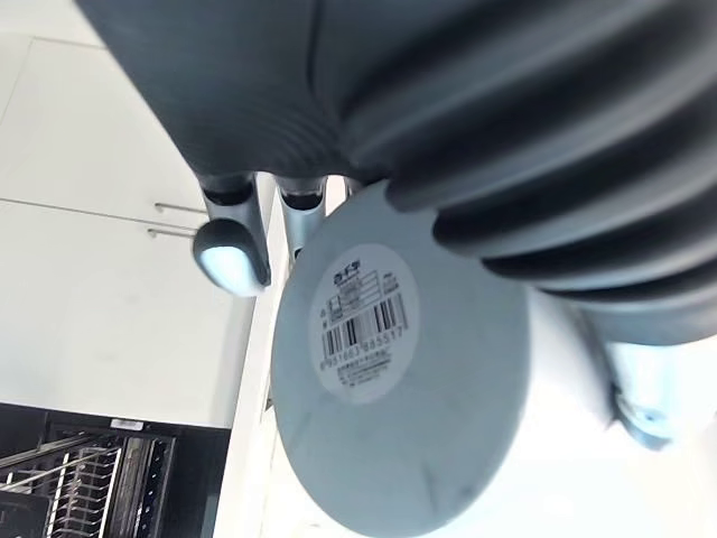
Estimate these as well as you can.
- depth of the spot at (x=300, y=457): 0.103 m
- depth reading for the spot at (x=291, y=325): 0.118 m
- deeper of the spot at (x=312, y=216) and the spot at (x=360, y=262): the spot at (x=312, y=216)
